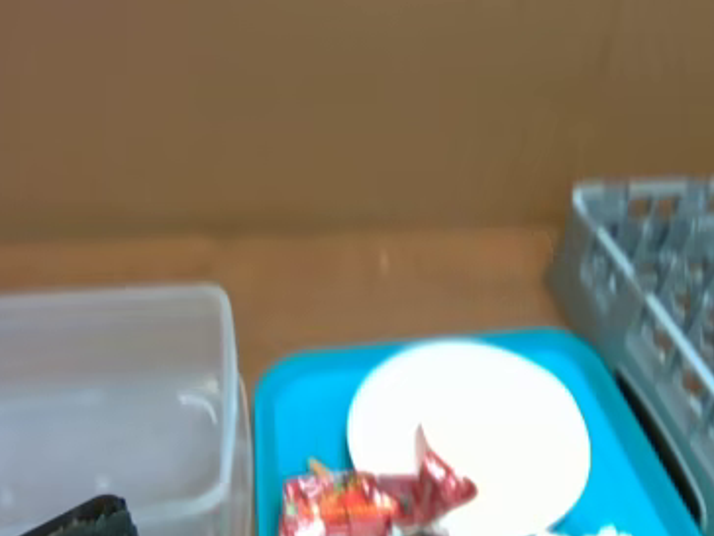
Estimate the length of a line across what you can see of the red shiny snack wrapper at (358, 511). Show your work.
Actual size ≈ 13.0 cm
Opposite edges: (279, 528), (473, 488)
Size in pixels = sqrt((473 - 279)^2 + (528 - 488)^2) = 198 px
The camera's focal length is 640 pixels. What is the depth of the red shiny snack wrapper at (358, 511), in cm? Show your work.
Depth = focal length * actual size / size in pixels = 640 * 13.0 / 198 = 42.0 cm
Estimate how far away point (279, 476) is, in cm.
46.6
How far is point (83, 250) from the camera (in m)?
0.634
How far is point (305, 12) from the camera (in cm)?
55.9
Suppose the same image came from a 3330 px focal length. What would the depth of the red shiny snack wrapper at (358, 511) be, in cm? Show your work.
Depth = focal length * actual size / size in pixels = 3330 * 13.0 / 198 = 218.6 cm
